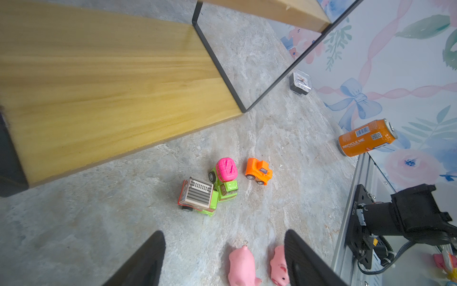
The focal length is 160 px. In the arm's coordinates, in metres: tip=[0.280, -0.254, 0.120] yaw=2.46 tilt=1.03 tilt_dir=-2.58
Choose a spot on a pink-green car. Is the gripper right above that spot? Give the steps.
Pink-green car: pixel (226, 176)
Going straight down, the gripper lands at: (176, 238)
Error right in the image ≈ 0.045 m
Error up in the image ≈ 0.065 m
Image right, in the arm's axes = (cos(yaw), sin(yaw)) = (cos(2.46), sin(2.46)) = (-0.777, 0.630)
Image up, in the arm's axes = (-sin(yaw), cos(yaw)) = (-0.630, -0.777)
Move = error right * image right + error up * image up = 0.045 * (-0.777, 0.630) + 0.065 * (-0.630, -0.777) = (-0.076, -0.022) m
Target = tip + move = (0.280, -0.254) + (-0.076, -0.022) = (0.204, -0.276) m
Length of the move = sqrt((-0.076)^2 + (-0.022)^2) = 0.079 m
Lined up (within 0.02 m)? 0.079 >= 0.02, so no
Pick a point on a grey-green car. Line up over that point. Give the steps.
Grey-green car: pixel (197, 196)
Going straight down, the gripper lands at: (176, 238)
Error right in the image ≈ 0.007 m
Error up in the image ≈ 0.037 m
Image right, in the arm's axes = (cos(yaw), sin(yaw)) = (cos(2.46), sin(2.46)) = (-0.777, 0.630)
Image up, in the arm's axes = (-sin(yaw), cos(yaw)) = (-0.630, -0.777)
Move = error right * image right + error up * image up = 0.007 * (-0.777, 0.630) + 0.037 * (-0.630, -0.777) = (-0.029, -0.024) m
Target = tip + move = (0.280, -0.254) + (-0.029, -0.024) = (0.251, -0.278) m
Length of the move = sqrt((-0.029)^2 + (-0.024)^2) = 0.038 m
Lined up to begin with (within 0.02 m)? 0.038 >= 0.02, so no
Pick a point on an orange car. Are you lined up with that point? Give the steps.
Orange car: pixel (259, 170)
Going straight down, the gripper lands at: (176, 238)
Error right in the image ≈ 0.111 m
Error up in the image ≈ 0.086 m
Image right, in the arm's axes = (cos(yaw), sin(yaw)) = (cos(2.46), sin(2.46)) = (-0.777, 0.630)
Image up, in the arm's axes = (-sin(yaw), cos(yaw)) = (-0.630, -0.777)
Move = error right * image right + error up * image up = 0.111 * (-0.777, 0.630) + 0.086 * (-0.630, -0.777) = (-0.140, 0.003) m
Target = tip + move = (0.280, -0.254) + (-0.140, 0.003) = (0.140, -0.251) m
Length of the move = sqrt((-0.140)^2 + 0.003^2) = 0.140 m
Lined up (within 0.02 m)? 0.140 >= 0.02, so no
